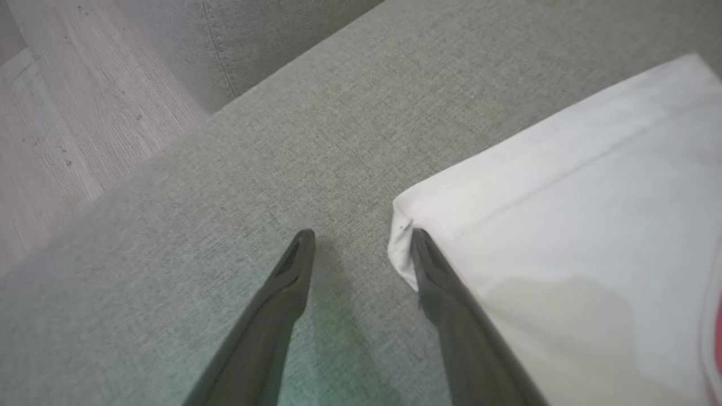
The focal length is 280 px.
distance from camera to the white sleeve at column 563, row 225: 10 cm
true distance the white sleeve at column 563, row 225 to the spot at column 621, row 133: 5 cm
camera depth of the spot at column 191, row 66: 22 cm
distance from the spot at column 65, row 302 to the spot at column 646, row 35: 29 cm
